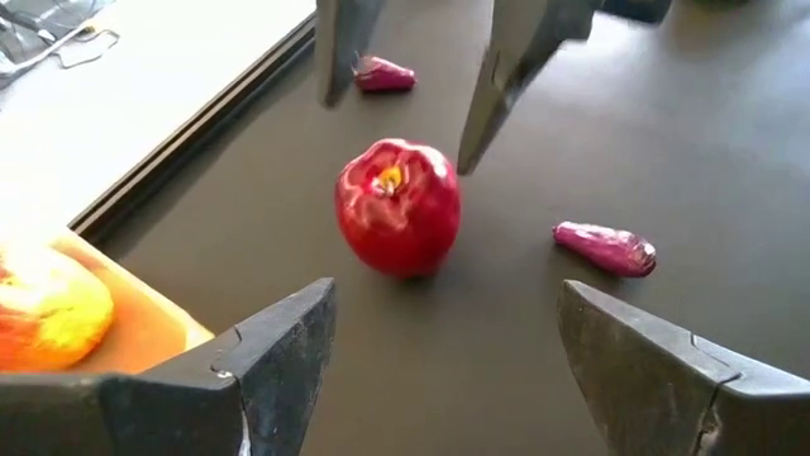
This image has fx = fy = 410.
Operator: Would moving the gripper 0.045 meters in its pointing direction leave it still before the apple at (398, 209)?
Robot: yes
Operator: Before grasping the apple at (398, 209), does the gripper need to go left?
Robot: yes
